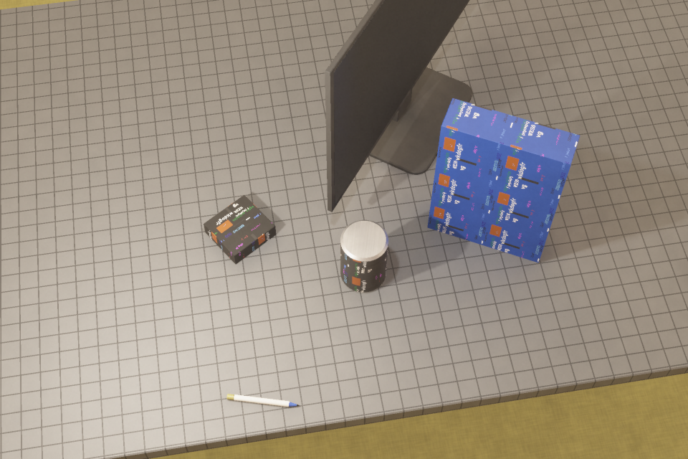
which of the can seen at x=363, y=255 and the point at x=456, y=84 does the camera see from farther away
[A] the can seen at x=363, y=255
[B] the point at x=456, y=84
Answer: B
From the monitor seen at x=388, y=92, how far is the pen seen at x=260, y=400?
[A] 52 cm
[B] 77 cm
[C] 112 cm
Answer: A
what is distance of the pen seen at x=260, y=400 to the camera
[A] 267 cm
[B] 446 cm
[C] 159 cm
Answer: C
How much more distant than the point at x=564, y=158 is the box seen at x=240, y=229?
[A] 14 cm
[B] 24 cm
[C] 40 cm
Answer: B
